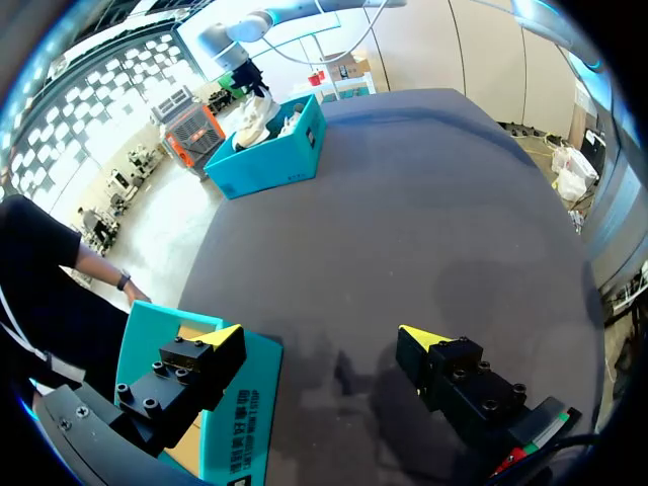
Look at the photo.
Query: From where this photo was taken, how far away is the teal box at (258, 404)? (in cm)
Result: 23.1 cm
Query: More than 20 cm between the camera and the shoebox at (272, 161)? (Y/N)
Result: Y
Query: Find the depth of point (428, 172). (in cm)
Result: 42.5 cm
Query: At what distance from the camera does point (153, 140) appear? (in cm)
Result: 492.7 cm
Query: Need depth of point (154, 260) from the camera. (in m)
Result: 2.265 m
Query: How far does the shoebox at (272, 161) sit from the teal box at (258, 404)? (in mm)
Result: 517 mm
